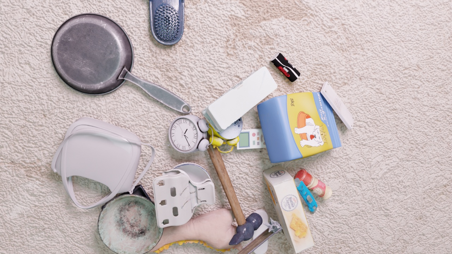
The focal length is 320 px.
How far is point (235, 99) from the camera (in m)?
0.74
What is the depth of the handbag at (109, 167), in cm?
77.1
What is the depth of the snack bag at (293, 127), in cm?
81.1
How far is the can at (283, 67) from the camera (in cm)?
81.8
